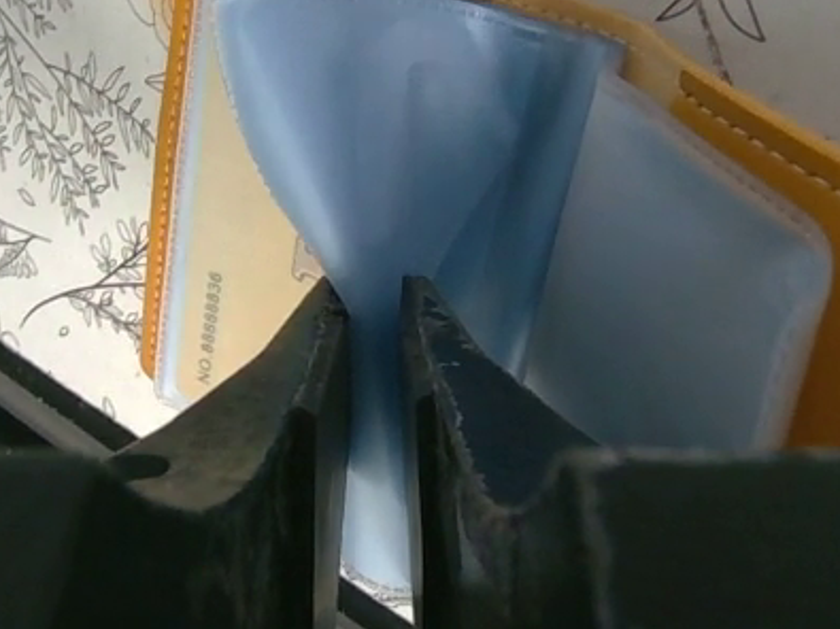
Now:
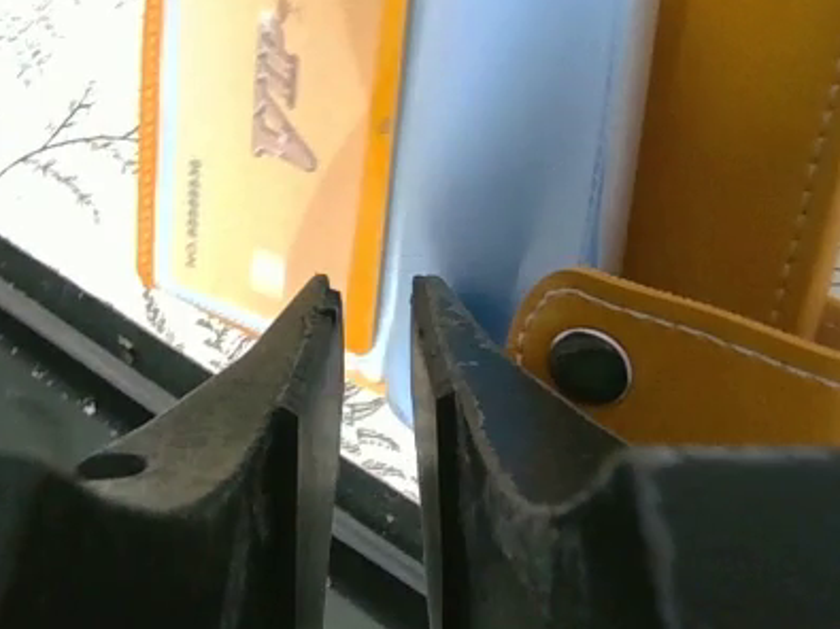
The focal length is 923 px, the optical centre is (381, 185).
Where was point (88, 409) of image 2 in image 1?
hidden
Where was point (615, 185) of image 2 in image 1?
out of view
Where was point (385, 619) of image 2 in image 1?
out of view
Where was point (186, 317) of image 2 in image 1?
hidden
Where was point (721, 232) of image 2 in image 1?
out of view
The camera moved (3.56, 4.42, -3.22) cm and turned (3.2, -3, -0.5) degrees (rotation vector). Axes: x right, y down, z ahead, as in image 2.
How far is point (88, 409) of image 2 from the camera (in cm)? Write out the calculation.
Same point in image 1: hidden, so can't triangulate
Depth by eye ~ 25.5 cm
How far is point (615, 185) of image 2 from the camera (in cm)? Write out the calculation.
Same point in image 1: out of view, so can't triangulate
Depth by eye ~ 12.8 cm
